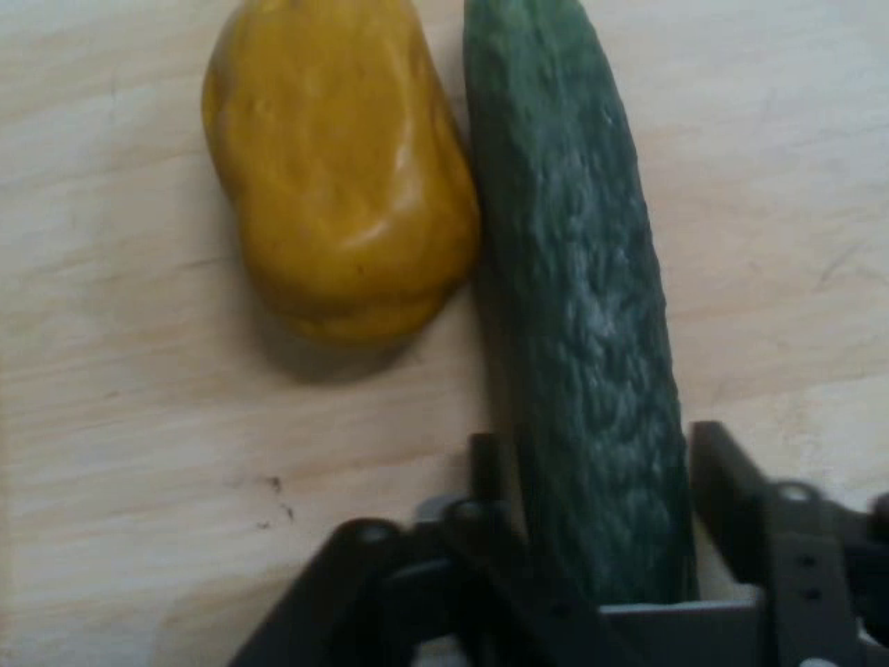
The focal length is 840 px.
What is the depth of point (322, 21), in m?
0.178
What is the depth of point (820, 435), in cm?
20.2
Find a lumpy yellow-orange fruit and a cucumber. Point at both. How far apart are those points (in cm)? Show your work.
Lumpy yellow-orange fruit: pixel (335, 145), depth ≈ 17.4 cm
Cucumber: pixel (572, 292), depth ≈ 16.6 cm
Difference in the image plane ≈ 5.7 cm
Depth difference = 17.4 - 16.6 = 0.8 cm
Distance = sqrt(difference in the image plane^2 + depth difference^2) = sqrt(5.7^2 + 0.8^2) = 5.8 cm
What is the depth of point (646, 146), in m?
0.219
